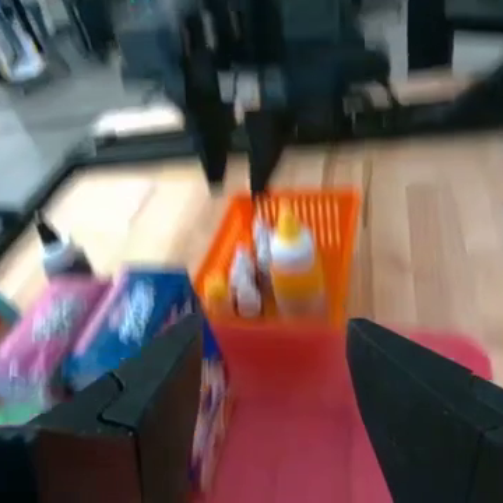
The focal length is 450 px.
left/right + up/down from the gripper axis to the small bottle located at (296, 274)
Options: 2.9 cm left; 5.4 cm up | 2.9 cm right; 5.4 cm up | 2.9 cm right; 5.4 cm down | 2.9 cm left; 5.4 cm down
2.9 cm right; 5.4 cm down
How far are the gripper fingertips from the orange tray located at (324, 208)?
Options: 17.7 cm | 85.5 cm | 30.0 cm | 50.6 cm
30.0 cm
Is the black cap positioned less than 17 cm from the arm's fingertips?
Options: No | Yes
No
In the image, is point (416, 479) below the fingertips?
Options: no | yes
yes
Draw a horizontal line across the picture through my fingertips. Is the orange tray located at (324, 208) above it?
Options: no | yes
yes
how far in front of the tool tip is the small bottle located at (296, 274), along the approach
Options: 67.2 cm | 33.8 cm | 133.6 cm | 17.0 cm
17.0 cm
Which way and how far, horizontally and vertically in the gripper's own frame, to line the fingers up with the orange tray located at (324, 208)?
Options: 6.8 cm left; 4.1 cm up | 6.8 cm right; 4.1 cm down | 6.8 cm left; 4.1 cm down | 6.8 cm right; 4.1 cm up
6.8 cm right; 4.1 cm down
